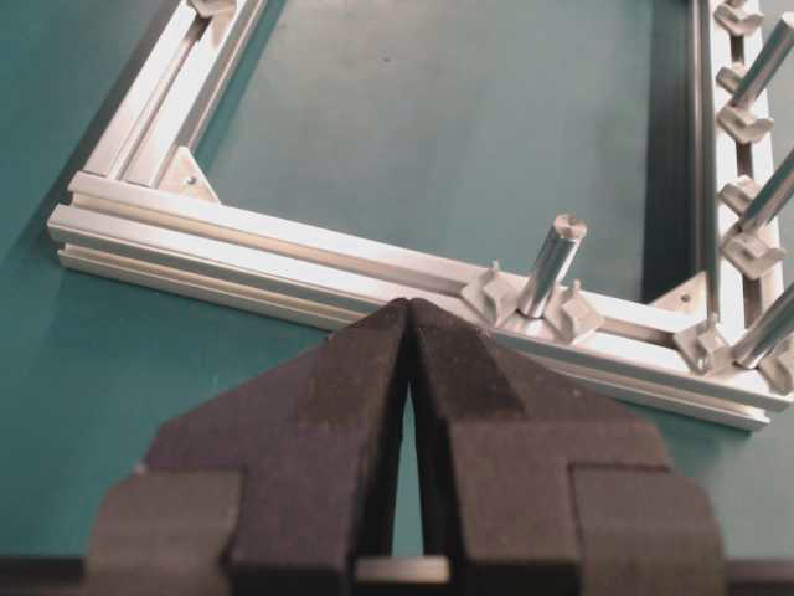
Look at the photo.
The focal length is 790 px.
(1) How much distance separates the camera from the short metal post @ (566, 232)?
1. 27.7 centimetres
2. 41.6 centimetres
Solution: 1
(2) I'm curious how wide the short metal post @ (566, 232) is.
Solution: 1.2 centimetres
